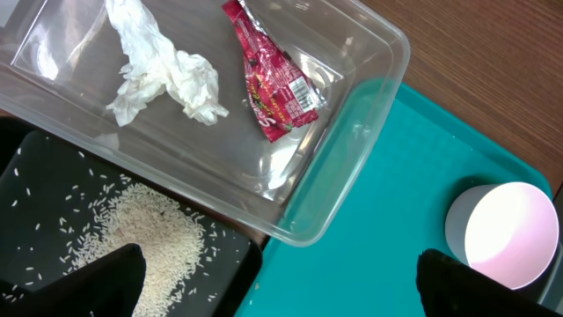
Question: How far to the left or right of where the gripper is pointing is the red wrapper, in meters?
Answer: right by 0.003

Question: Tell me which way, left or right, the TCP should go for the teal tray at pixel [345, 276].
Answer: right

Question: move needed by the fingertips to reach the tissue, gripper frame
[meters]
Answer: left by 0.101, then up by 0.034, then forward by 0.180

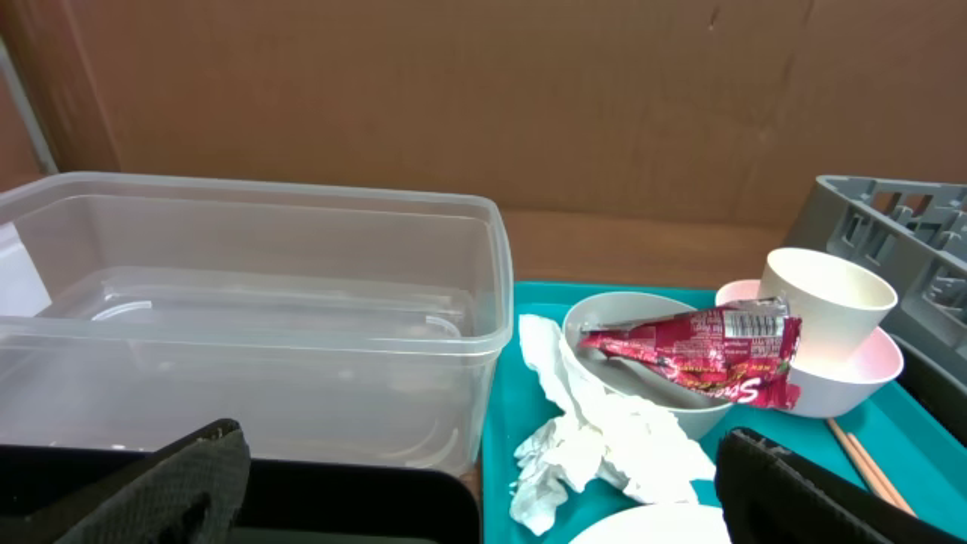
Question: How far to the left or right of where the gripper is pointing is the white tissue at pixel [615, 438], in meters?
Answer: right by 0.070

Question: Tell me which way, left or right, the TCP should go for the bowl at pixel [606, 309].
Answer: right

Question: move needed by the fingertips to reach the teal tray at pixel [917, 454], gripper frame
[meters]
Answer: right by 0.281, then down by 0.171, then forward by 0.161

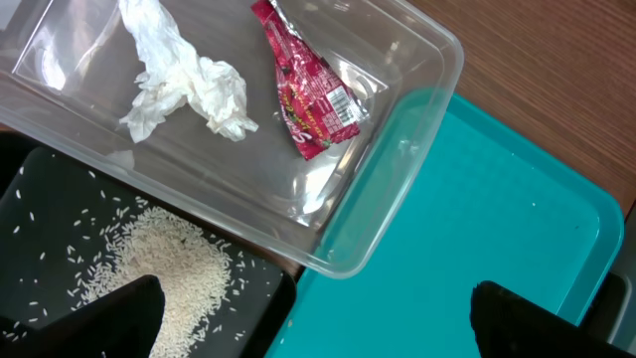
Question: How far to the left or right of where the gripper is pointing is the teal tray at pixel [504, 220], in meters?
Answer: right by 0.203

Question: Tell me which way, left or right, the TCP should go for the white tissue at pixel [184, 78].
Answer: left

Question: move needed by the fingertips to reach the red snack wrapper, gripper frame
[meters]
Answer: right by 0.004, then up by 0.000, then forward by 0.211

